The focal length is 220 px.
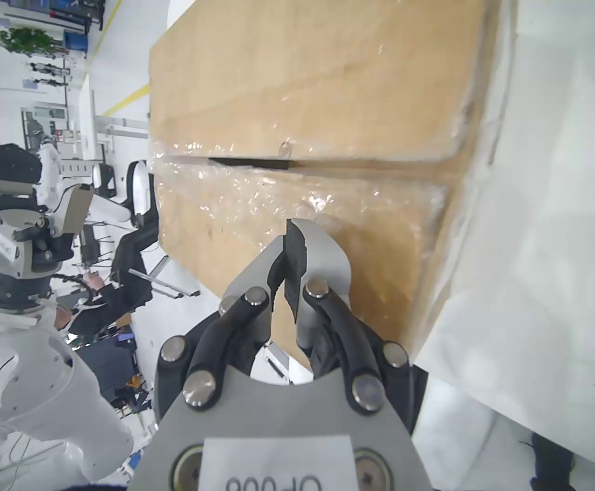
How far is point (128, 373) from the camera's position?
3946mm

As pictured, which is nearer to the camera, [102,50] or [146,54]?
[146,54]

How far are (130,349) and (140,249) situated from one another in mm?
3477

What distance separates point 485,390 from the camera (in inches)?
7.86

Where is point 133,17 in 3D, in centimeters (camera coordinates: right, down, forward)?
(-182.5, -255.0, 233.1)

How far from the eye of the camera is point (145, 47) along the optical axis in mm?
2183

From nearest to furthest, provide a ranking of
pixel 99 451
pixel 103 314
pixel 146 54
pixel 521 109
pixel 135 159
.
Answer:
pixel 521 109, pixel 99 451, pixel 103 314, pixel 146 54, pixel 135 159

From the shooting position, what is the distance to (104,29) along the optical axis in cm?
328.6

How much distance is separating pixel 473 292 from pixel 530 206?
3.44 inches

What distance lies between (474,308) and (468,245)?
0.200 feet

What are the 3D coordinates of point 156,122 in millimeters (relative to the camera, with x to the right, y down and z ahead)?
(-144, -124, 234)

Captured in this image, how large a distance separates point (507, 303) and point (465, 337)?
0.05 metres

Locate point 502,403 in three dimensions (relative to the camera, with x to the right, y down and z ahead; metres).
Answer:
(0.206, 0.162, 0.190)

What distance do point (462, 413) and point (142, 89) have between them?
3424mm

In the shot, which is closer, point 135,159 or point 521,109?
point 521,109

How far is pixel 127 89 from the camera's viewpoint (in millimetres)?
2690

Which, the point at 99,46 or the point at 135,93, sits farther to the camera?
the point at 99,46

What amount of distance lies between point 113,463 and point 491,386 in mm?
618

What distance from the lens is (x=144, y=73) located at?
2.25 metres

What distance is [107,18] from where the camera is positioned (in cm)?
315.4

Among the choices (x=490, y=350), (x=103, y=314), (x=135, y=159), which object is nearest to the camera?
(x=490, y=350)

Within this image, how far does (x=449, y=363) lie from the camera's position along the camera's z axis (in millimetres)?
219

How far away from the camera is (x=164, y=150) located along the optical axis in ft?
0.76
